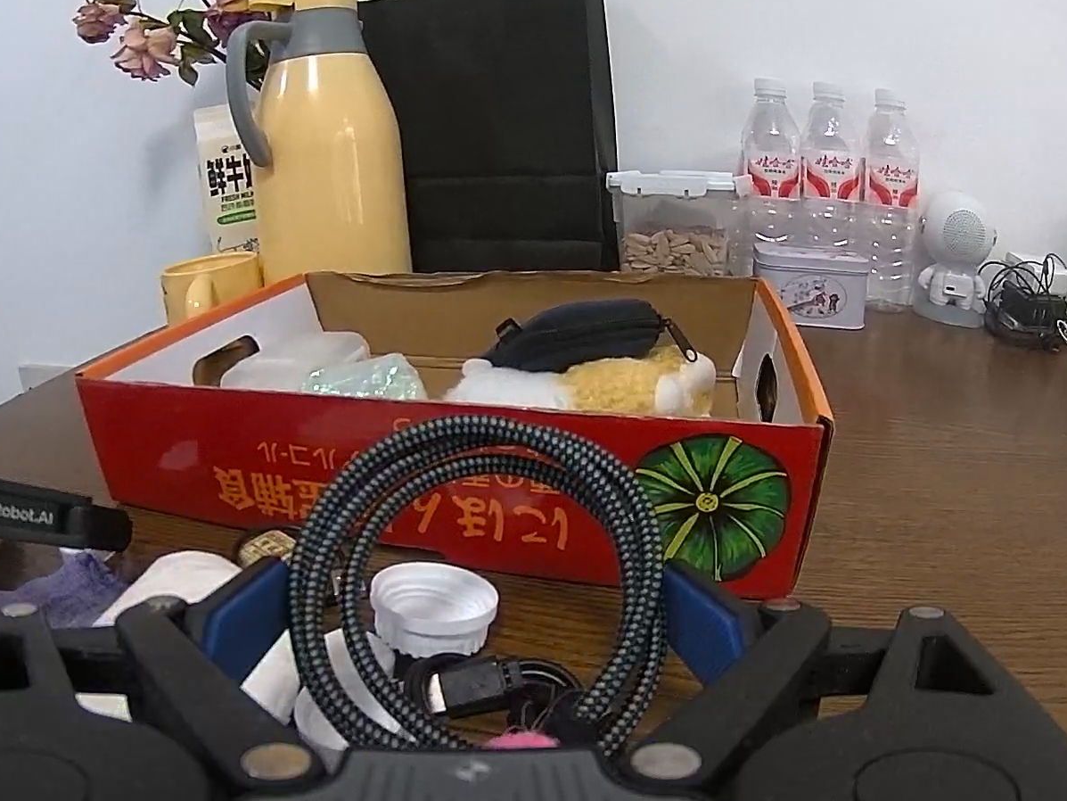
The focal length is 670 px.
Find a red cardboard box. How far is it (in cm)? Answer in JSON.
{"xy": [733, 484], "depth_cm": 20.2}
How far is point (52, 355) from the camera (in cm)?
114.8
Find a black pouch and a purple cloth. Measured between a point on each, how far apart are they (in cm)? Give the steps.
Black pouch: at (564, 335), depth ≈ 29.6 cm
Purple cloth: at (69, 598), depth ≈ 22.6 cm
Offset in the image plane ≈ 23.2 cm
Depth offset = 29.6 - 22.6 = 7.0 cm
Distance = √(offset in the image plane² + depth offset²) = √(23.2² + 7.0²) = 24.2 cm
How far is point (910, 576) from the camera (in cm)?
21.7
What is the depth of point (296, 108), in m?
0.502
